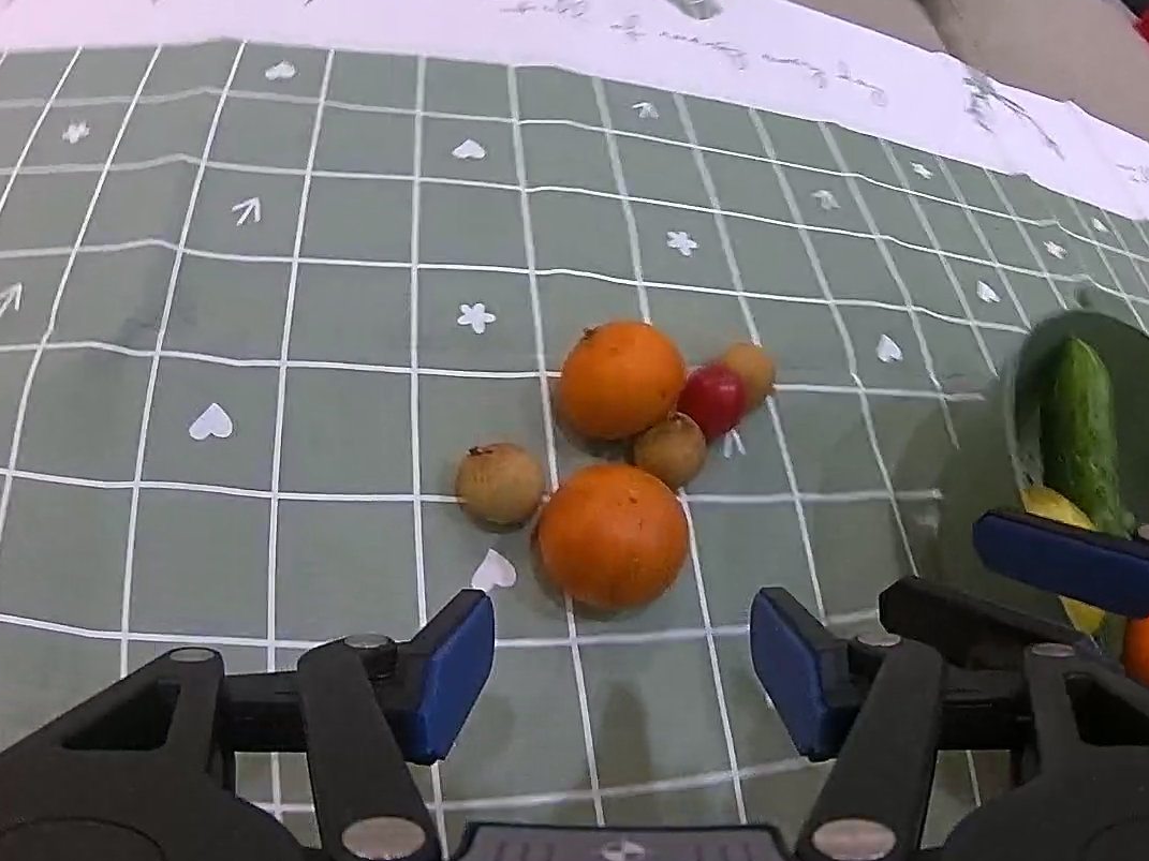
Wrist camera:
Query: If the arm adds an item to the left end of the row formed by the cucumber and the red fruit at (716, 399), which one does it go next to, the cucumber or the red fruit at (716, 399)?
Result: The red fruit
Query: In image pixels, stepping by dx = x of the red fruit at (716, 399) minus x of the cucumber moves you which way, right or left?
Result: Left
